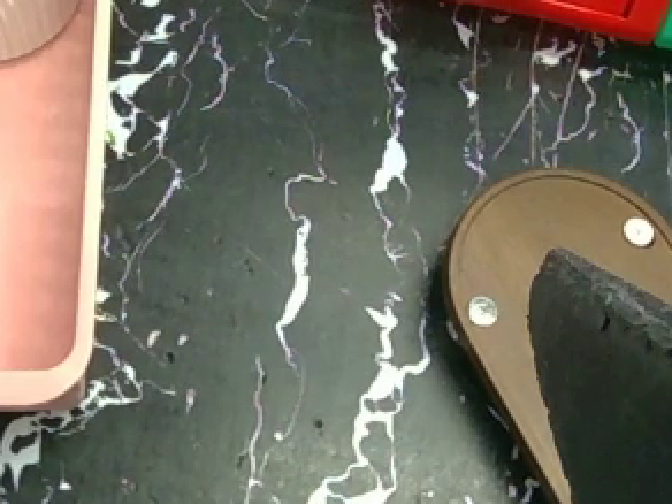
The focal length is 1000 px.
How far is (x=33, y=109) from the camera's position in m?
0.418

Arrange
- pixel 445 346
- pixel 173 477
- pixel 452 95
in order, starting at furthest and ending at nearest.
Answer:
pixel 452 95
pixel 445 346
pixel 173 477

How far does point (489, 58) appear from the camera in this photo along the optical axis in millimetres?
467

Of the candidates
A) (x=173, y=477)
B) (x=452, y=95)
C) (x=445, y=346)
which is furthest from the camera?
(x=452, y=95)

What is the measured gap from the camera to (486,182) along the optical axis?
0.443 metres

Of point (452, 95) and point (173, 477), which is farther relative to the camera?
point (452, 95)

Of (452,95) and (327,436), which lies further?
(452,95)

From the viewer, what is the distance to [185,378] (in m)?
0.394

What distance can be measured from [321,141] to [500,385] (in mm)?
131

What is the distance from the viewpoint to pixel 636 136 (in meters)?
0.462

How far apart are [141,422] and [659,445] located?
0.300 m

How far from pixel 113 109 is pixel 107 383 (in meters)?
0.121

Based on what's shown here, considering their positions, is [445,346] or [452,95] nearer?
[445,346]

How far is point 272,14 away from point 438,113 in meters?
0.090

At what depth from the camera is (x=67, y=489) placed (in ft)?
1.224

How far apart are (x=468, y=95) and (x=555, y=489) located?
0.583 ft

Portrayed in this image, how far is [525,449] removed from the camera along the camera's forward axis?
0.382 meters

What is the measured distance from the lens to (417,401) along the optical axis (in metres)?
0.404

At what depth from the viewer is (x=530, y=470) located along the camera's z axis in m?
0.400

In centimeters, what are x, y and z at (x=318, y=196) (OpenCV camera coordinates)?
(-0.8, -2.4, 42.9)

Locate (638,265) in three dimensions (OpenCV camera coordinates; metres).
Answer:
(0.119, 0.004, 0.410)

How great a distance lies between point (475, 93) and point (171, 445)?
0.207 meters

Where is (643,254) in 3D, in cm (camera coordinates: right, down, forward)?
(12.2, 0.0, 41.2)
